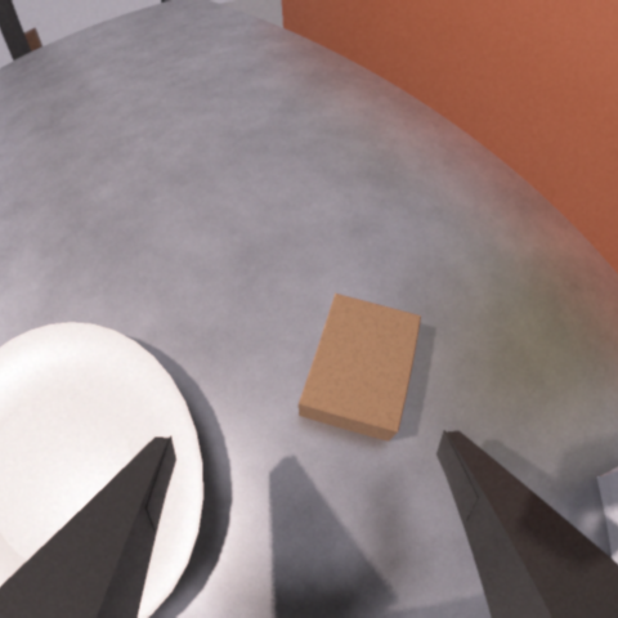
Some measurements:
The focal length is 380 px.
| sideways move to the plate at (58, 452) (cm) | left 13.2 |
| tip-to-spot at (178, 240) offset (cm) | left 8.2, then up 3.7, then forward 15.9 |
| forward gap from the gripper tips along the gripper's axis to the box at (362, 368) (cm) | 5.6 |
